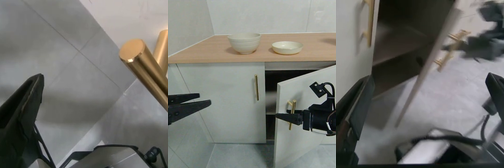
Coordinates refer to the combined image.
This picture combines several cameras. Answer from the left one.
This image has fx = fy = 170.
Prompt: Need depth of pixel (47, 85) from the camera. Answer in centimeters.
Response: 69.8cm

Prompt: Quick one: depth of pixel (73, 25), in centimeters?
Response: 58.0cm

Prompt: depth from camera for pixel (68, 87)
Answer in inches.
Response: 28.9in

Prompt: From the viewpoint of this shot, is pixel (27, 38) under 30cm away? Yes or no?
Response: no

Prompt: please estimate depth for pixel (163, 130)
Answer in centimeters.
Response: 70.5cm

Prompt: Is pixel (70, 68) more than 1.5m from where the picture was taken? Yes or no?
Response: no

